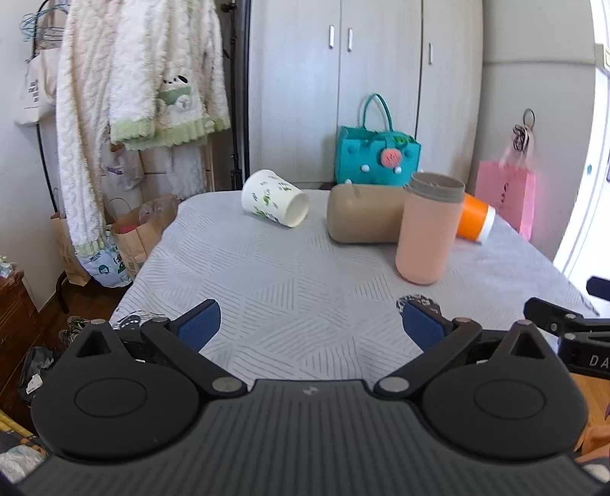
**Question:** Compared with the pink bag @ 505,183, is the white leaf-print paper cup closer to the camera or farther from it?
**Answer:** Closer.

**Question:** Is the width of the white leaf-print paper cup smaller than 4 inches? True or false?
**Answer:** True.

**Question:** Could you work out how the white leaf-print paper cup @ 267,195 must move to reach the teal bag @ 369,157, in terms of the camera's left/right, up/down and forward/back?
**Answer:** Right 10.3 inches / up 8.3 inches / forward 21.1 inches.

